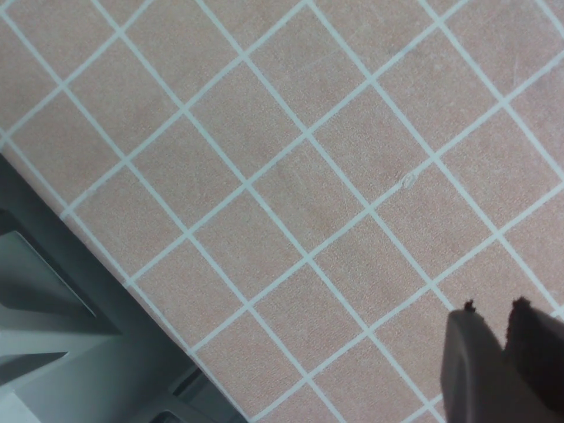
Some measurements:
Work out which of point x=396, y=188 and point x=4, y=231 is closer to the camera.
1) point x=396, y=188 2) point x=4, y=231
1
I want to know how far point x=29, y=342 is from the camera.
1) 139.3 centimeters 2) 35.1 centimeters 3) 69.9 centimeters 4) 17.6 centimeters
2
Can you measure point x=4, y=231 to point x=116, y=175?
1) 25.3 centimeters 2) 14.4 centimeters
1
